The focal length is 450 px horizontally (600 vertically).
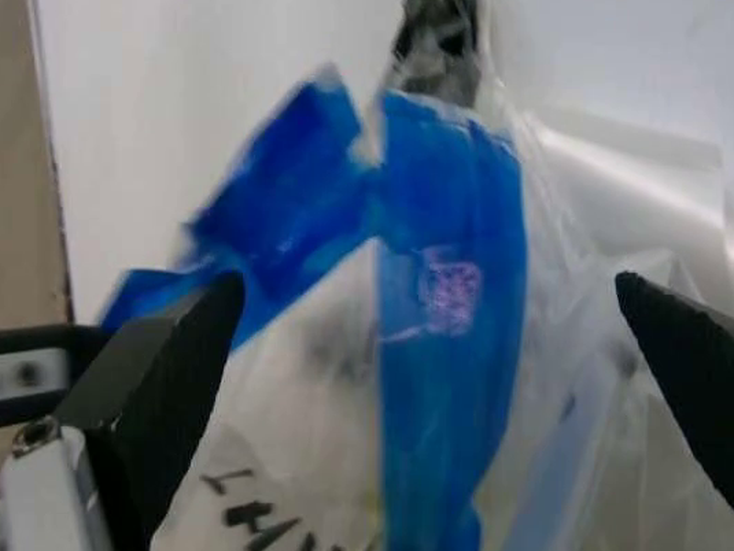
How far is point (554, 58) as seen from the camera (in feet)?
0.786

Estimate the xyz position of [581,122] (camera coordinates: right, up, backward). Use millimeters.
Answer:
(112, 60, -231)

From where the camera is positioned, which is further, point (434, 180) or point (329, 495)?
point (329, 495)

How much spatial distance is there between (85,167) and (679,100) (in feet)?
2.508

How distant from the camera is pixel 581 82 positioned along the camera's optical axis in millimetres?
232

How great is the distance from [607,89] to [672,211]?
0.063m

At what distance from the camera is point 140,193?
0.583m

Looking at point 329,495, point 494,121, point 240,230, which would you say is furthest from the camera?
point 329,495

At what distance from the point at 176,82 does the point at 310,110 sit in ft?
1.405

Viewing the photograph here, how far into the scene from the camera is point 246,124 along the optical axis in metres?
0.425

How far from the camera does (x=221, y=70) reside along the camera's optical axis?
0.443 metres

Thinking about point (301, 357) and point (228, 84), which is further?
point (228, 84)

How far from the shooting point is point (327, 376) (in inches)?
12.31

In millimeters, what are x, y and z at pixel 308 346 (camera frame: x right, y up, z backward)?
(-43, -39, -328)

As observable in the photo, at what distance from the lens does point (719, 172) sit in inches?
7.74

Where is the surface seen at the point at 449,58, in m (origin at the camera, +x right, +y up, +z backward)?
(0.044, 0.088, -0.240)

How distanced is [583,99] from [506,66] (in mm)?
47

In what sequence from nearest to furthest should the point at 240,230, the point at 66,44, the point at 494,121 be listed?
the point at 240,230
the point at 494,121
the point at 66,44

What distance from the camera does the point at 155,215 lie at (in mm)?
559

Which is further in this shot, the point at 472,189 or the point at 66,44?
the point at 66,44

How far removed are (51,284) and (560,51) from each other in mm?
2244

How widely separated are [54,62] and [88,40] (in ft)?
0.504

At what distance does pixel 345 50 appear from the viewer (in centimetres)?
33.8
